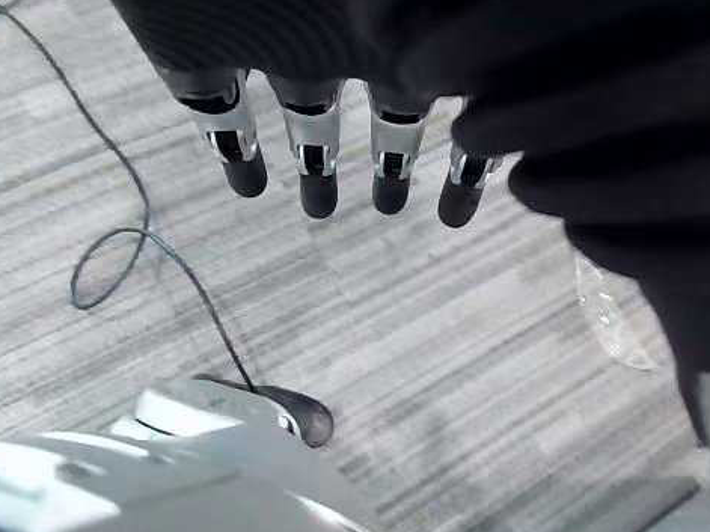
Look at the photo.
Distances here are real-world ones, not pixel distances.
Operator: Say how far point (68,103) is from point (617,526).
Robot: 88.5 cm
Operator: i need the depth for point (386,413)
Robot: 57.6 cm
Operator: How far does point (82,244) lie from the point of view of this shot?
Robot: 57.1 cm
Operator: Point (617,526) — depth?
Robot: 57.6 cm
